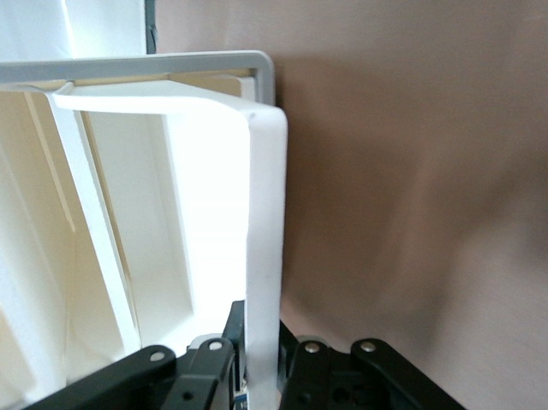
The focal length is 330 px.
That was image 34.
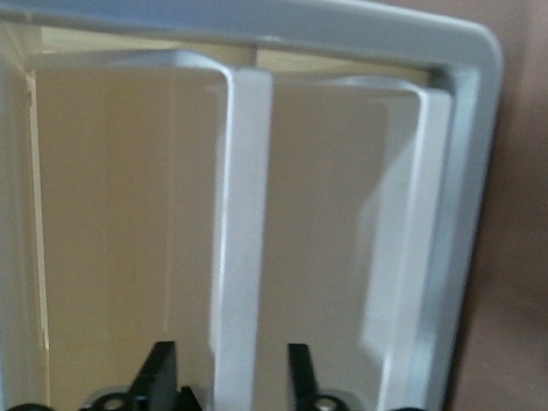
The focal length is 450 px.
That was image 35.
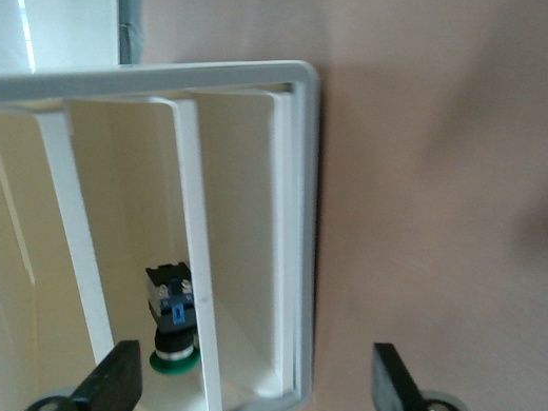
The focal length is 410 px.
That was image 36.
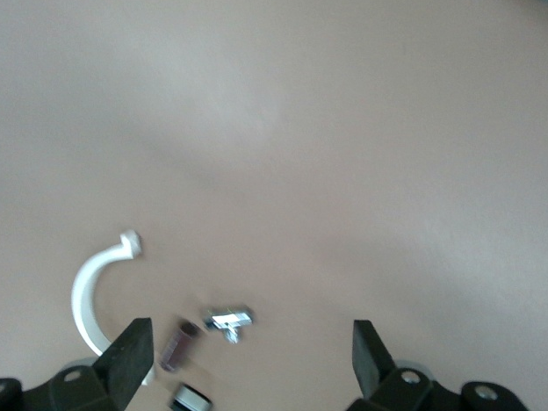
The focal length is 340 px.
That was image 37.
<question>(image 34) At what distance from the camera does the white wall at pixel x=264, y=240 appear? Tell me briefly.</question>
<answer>Looks like 10.7 cm.</answer>
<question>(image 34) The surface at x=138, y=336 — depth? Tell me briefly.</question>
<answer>29.9 cm, roughly.</answer>
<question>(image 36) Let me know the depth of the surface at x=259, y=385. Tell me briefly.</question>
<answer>34.9 cm from the camera.</answer>
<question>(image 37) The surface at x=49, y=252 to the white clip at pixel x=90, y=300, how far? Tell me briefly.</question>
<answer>Estimated: 8.8 cm.</answer>
